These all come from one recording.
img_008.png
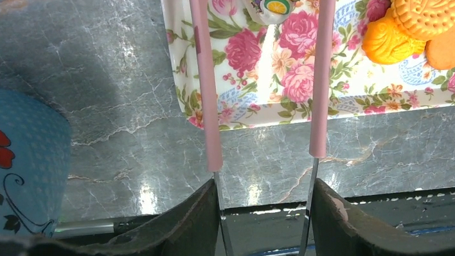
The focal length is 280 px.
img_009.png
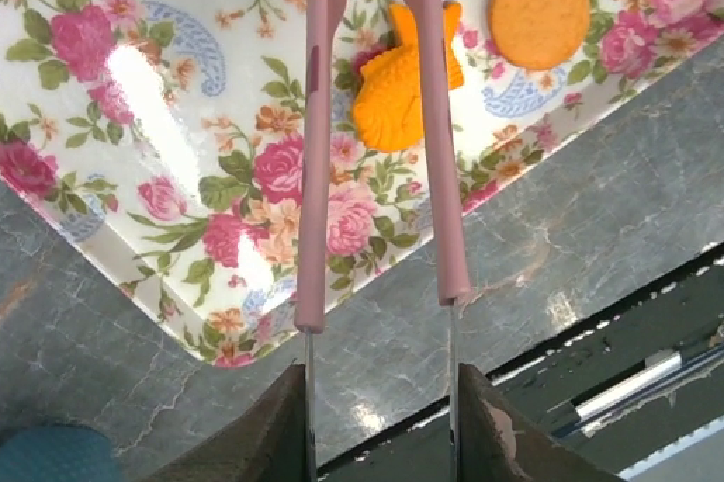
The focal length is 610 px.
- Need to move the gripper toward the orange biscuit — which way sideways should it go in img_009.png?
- Right
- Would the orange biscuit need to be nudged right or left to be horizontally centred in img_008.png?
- Left
